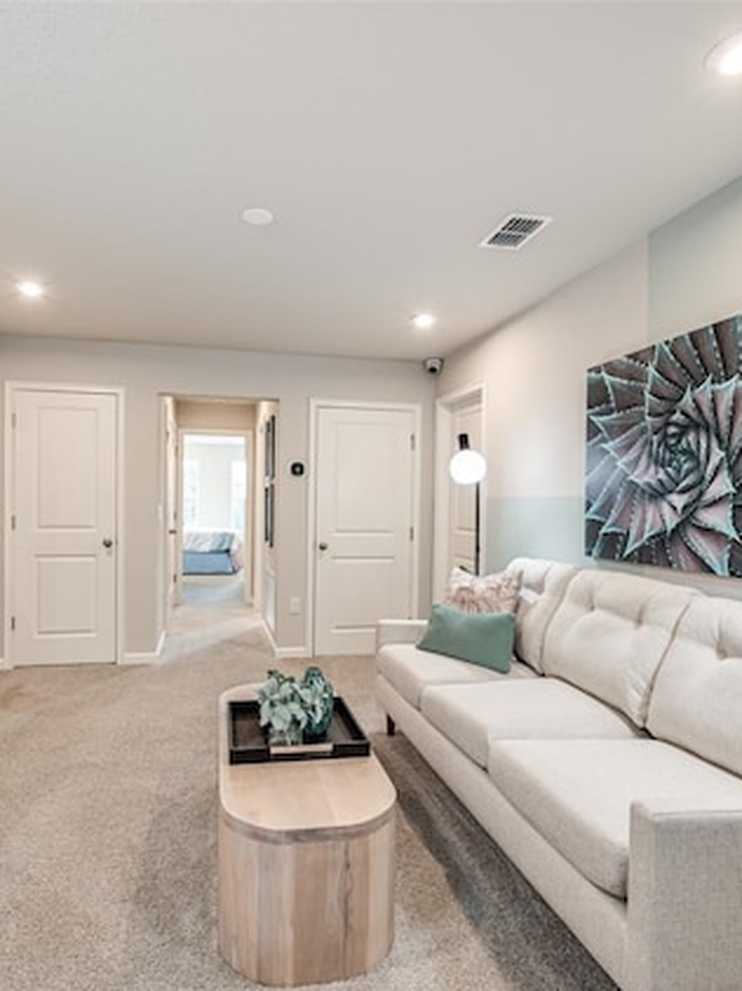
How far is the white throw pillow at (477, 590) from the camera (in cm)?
325.8
